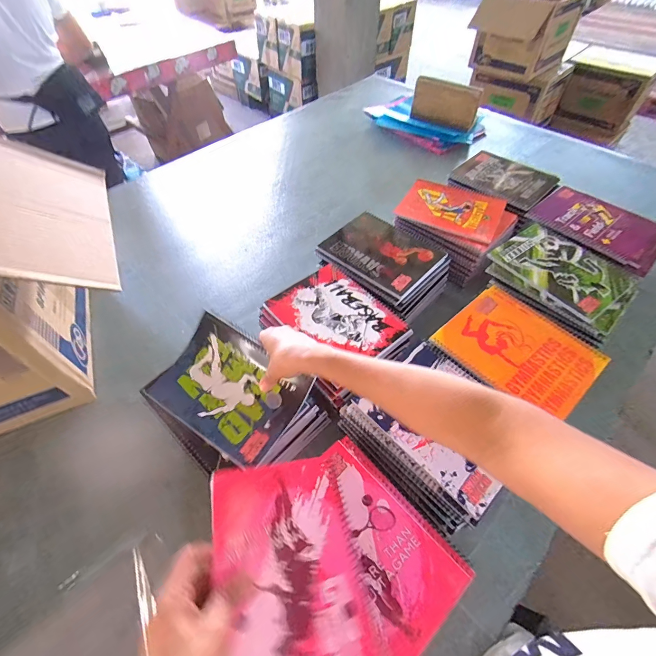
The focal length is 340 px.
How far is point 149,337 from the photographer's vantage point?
2.149 ft

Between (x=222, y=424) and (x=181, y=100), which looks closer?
(x=222, y=424)

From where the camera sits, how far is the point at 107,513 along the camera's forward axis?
19.24 inches

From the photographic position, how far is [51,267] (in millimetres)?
440

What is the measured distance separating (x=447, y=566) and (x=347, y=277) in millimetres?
431

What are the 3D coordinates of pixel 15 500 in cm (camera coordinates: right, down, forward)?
(-46.6, 25.7, 51.3)

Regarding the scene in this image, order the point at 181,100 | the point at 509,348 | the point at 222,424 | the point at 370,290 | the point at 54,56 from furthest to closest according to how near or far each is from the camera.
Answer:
the point at 181,100, the point at 54,56, the point at 370,290, the point at 509,348, the point at 222,424

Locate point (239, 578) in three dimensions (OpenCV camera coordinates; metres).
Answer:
(-0.080, 0.226, 0.311)

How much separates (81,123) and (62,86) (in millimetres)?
132

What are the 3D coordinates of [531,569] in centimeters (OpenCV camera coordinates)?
(25.7, 30.5, 43.5)

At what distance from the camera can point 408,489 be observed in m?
0.451

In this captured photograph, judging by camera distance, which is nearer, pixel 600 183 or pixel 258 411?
pixel 258 411

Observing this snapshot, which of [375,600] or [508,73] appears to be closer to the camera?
[375,600]

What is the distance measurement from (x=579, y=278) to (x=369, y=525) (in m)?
0.535

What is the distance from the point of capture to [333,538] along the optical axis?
1.214ft

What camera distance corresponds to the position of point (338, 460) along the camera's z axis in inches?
16.91

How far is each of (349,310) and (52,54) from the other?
5.151ft

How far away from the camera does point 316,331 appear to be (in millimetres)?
537

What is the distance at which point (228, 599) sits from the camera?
11.69 inches

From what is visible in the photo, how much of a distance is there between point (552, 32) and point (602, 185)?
59.51 inches

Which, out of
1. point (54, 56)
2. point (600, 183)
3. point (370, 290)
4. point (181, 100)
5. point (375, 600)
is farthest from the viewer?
point (181, 100)

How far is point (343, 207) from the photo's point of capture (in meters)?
0.907

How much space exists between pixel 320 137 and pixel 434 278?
33.25 inches
